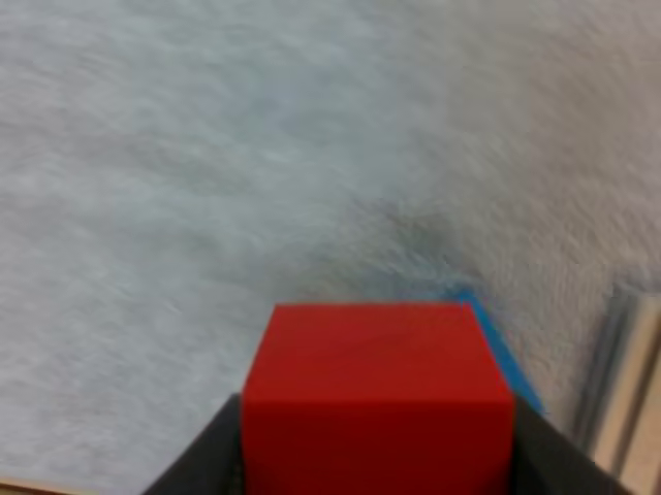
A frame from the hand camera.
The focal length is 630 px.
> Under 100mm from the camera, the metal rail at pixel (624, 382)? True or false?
False.
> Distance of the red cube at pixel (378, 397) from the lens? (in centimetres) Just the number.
8.9
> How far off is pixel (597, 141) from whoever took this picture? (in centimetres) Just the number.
21.1
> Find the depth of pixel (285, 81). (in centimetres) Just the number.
21.3
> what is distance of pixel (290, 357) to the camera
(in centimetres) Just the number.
10.0
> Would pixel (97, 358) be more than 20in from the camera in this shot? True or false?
False.
